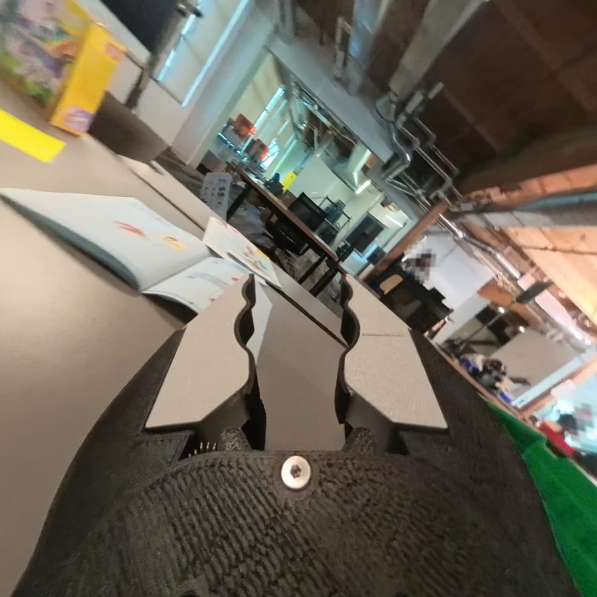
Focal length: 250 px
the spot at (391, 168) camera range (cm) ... 490
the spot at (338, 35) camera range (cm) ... 344
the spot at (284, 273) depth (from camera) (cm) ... 62
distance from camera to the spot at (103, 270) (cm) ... 20
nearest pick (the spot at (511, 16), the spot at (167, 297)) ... spot at (167, 297)
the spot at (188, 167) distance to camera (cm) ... 458
